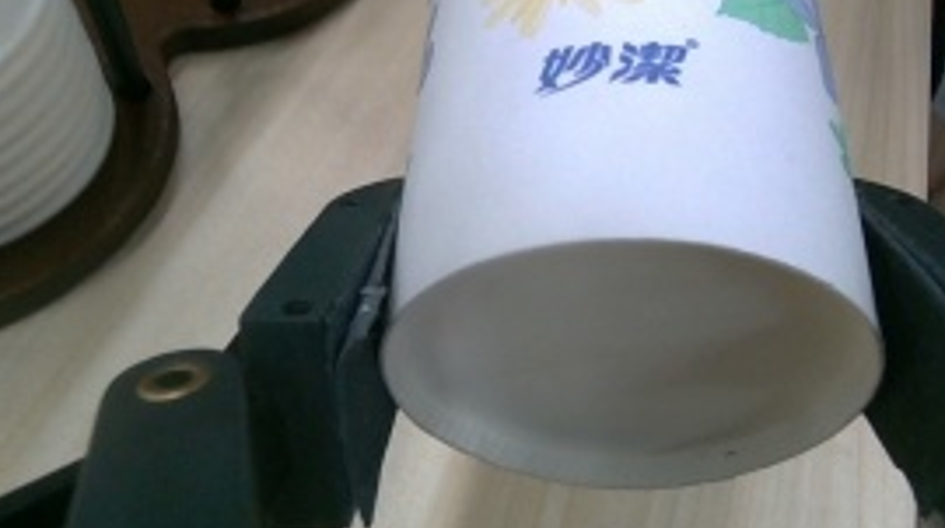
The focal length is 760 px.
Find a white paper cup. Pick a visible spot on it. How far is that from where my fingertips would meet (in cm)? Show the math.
Where the fingertips would meet: pixel (611, 236), depth ≈ 11.4 cm
White paper cup: pixel (631, 347), depth ≈ 7.1 cm
Ahead = object depth - fingertip depth = 7.1 - 11.4 = -4.3 cm
Right of the fingertips ≈ -0.2 cm
Down from the fingertips ≈ 0.8 cm
Distance = √(ahead² + right² + down²) = √((-4.3)² + (-0.2)² + 0.8²) = 4.4 cm
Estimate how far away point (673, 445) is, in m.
0.09
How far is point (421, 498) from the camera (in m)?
0.16
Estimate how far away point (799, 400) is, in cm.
7.7
